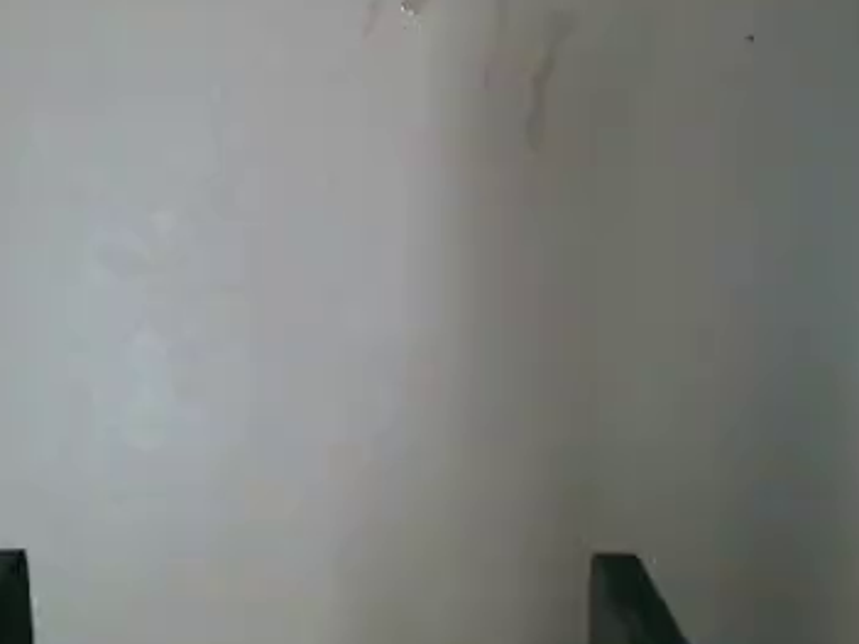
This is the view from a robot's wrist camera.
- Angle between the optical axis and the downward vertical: 15 degrees
